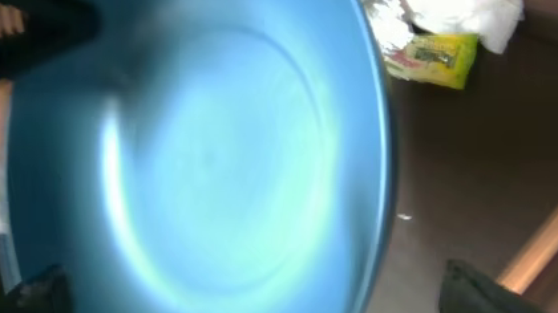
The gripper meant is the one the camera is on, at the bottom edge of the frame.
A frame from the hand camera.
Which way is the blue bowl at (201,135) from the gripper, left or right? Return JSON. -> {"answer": "left"}
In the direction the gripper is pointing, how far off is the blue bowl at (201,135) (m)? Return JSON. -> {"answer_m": 0.090}
